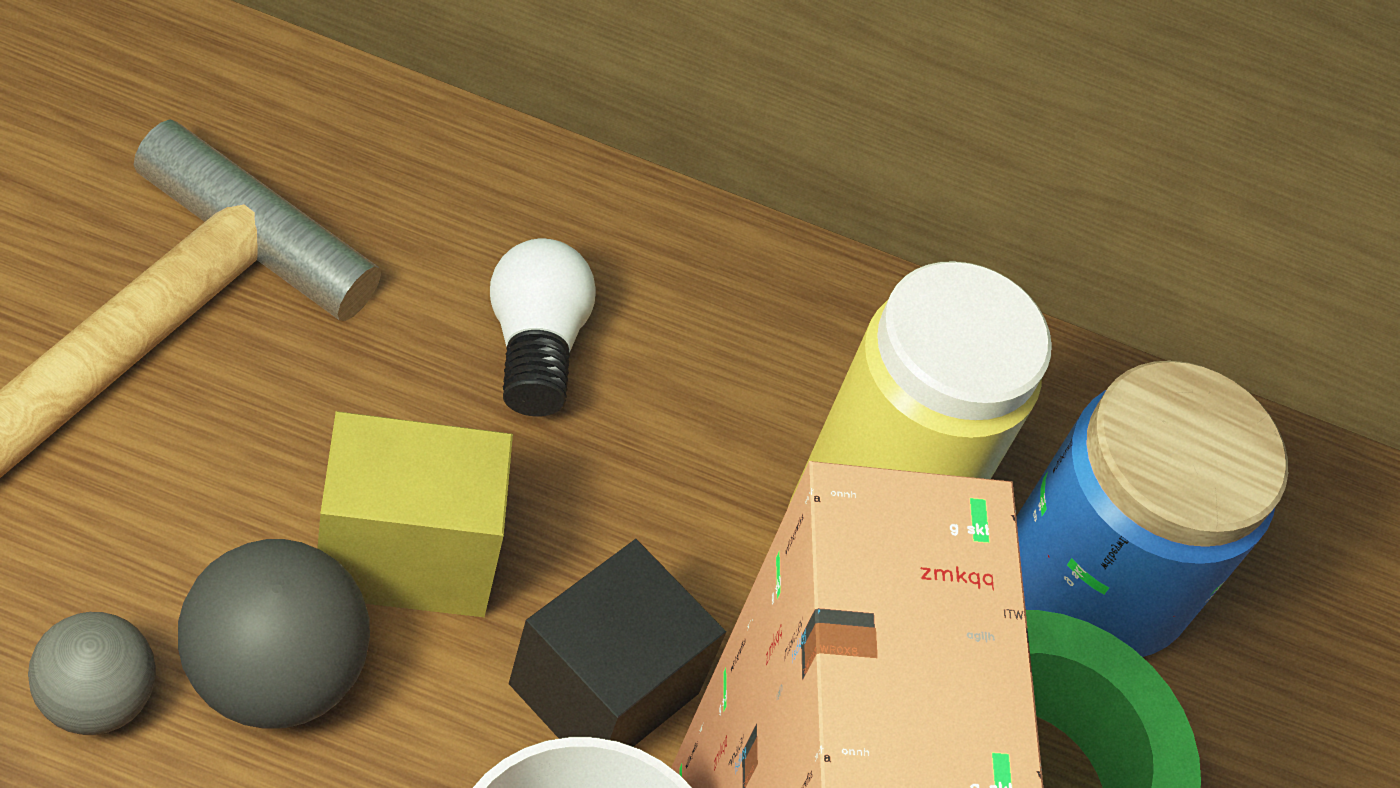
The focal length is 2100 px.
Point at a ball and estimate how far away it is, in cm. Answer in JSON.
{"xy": [273, 633], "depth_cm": 70.9}
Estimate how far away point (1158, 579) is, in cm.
78.1
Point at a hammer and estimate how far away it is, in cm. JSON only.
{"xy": [182, 282], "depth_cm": 82.6}
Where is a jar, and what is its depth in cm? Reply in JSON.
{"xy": [1151, 502], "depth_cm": 75.7}
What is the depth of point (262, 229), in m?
0.848
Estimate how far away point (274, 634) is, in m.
0.709
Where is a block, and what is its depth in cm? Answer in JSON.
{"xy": [616, 651], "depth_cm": 74.1}
